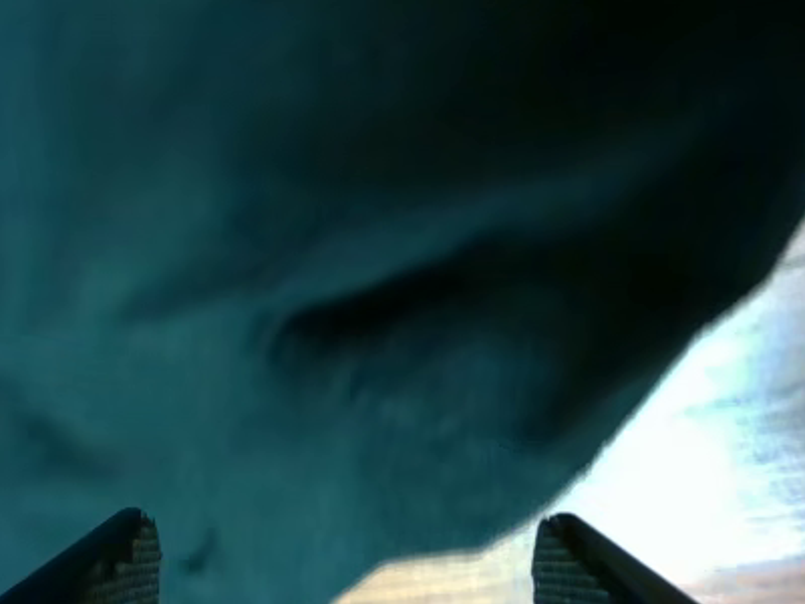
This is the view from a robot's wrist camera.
**Question:** how much further forward from fingertips to the black fabric @ (262, 232)
Give it in cm.
**Answer:** 5.1

**Question:** Where does the black fabric @ (262, 232) sit laterally compared with the fingertips in cm? Positive means right.
**Answer:** -1.6

